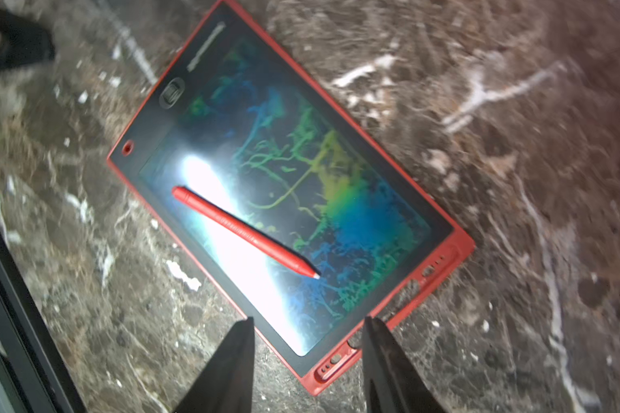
Which way must you shift to be aligned with the stylus seen at x=187, y=197: left or right?

Left.

Along the gripper's forward direction, how far do the fingertips have left to the stylus seen at x=187, y=197?

About 10.7 cm.

